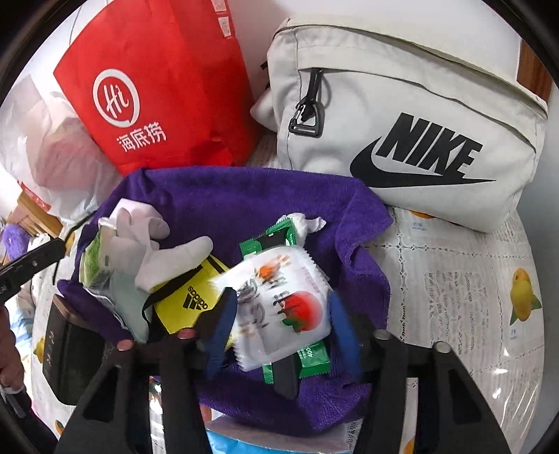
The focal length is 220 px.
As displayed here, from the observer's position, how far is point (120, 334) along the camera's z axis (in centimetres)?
15.6

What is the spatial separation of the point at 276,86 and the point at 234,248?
170 millimetres

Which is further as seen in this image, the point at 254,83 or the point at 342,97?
the point at 254,83

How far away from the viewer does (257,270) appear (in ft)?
0.435

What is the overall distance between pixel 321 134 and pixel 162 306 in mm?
201

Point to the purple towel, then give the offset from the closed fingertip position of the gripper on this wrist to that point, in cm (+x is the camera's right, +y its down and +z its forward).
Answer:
[217, 196], offset (-7.8, -8.4, 10.7)

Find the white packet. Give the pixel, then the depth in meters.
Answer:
(280, 307), 0.117 meters

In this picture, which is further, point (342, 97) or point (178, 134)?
point (178, 134)

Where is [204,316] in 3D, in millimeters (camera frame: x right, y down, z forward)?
(-36, 35, 87)

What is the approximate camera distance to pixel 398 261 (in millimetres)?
174

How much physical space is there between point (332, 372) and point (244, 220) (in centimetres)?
16.2

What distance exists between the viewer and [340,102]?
14.8 cm

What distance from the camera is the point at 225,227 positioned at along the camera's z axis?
0.712 feet

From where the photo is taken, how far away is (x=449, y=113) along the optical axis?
0.366 feet

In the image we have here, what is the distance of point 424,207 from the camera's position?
0.176 metres

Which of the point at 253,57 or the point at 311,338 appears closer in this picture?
the point at 311,338

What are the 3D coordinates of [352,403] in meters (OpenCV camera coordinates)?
(0.042, 0.100, 0.097)

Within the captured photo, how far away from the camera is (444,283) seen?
155 mm

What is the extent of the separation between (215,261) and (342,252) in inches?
4.34
